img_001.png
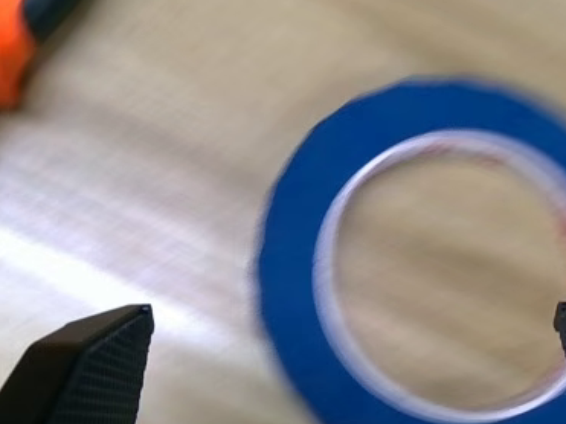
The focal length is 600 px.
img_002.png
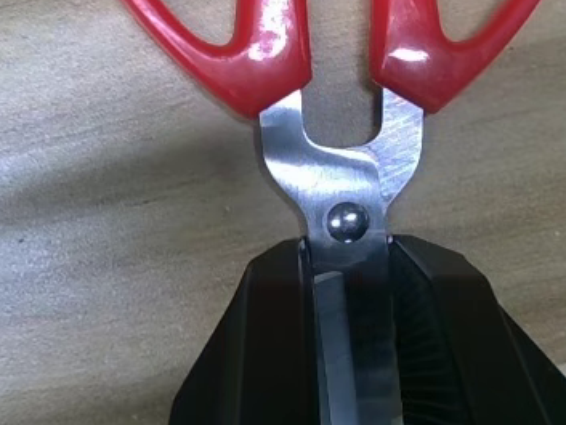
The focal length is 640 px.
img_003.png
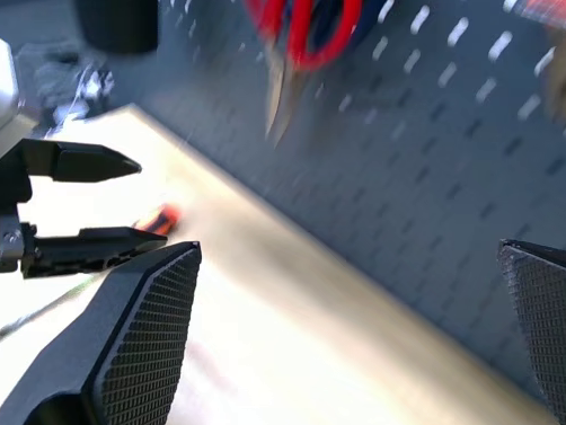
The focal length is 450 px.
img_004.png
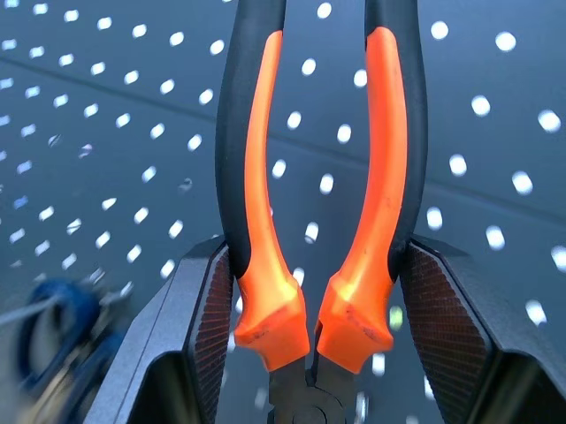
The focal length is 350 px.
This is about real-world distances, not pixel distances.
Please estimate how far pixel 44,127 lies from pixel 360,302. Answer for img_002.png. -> It comes to 5.7 cm.
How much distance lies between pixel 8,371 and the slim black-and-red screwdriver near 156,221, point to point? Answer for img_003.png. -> About 17.2 cm apart.
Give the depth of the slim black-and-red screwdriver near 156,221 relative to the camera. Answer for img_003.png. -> That's 44.3 cm.
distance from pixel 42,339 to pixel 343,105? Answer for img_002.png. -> About 6.2 cm.
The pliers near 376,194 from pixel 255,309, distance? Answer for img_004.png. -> approx 4.0 cm
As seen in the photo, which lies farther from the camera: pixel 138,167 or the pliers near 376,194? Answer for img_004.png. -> Looks like pixel 138,167.
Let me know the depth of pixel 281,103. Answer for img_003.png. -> 35.5 cm.
